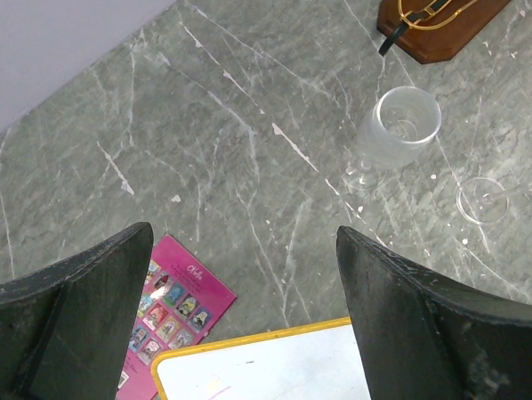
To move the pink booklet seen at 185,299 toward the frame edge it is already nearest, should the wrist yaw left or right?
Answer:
right
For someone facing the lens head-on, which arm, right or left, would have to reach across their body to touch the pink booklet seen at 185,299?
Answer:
left
